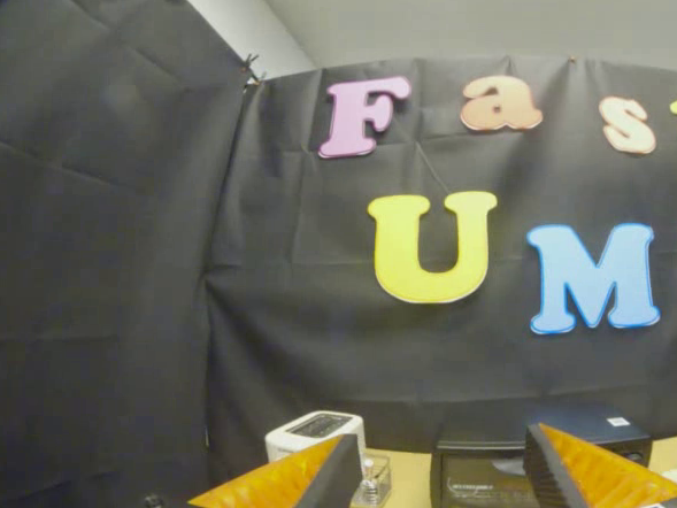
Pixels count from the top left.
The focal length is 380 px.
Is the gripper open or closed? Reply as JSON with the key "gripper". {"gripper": "open"}
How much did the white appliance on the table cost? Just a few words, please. Can't tell from the photo.
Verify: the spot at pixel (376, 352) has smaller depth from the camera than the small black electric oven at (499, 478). No
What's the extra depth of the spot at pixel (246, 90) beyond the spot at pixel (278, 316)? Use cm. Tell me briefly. The gap is 31.8 cm.
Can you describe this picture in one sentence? A gripper with orange fingers points toward a table holding a white appliance and a black oven-like appliance, in front of a black cloth backdrop decorated with large colourful letters.
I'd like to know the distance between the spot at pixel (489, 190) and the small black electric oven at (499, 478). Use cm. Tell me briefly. Roughly 82.4 cm.
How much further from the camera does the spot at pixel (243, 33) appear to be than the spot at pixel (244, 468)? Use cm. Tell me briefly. 66.2 cm behind.
